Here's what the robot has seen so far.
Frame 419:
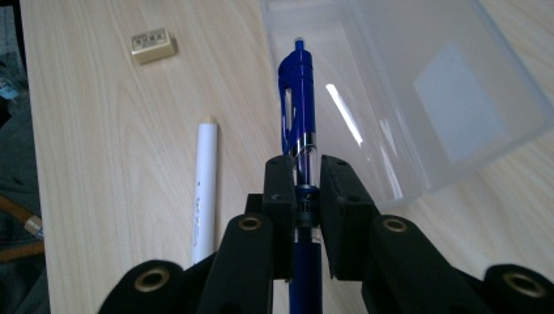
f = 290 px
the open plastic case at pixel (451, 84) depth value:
0.143 meters
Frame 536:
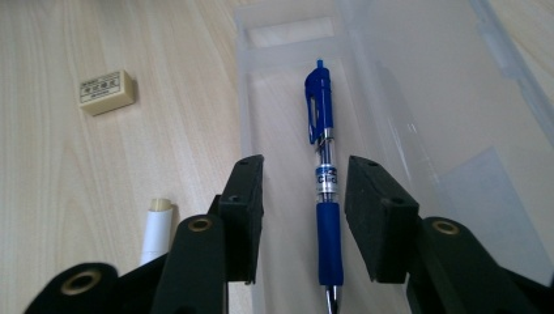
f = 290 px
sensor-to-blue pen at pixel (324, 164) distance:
0.151 meters
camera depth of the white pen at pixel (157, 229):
0.148 meters
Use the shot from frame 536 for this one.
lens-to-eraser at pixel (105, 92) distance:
0.187 meters
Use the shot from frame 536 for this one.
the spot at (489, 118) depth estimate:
0.088 meters
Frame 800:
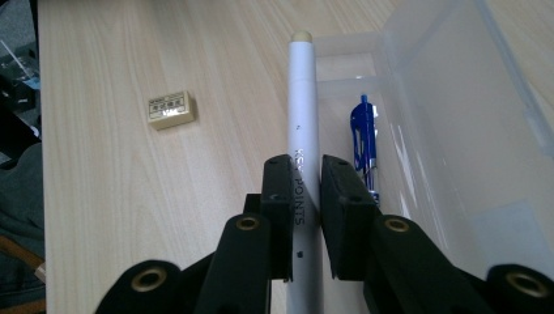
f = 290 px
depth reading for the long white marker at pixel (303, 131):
0.092 meters
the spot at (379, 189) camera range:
0.189 meters
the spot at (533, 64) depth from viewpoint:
0.219 meters
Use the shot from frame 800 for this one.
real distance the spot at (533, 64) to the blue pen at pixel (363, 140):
0.156 meters
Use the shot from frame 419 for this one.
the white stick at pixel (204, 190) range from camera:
0.175 meters
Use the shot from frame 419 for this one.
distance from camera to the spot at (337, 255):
0.071 meters
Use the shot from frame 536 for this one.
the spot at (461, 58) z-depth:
0.098 meters
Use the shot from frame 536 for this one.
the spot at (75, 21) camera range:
0.239 meters
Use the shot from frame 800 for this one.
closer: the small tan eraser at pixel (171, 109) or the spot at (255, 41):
the small tan eraser at pixel (171, 109)
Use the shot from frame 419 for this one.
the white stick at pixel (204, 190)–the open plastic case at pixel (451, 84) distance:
0.148 meters
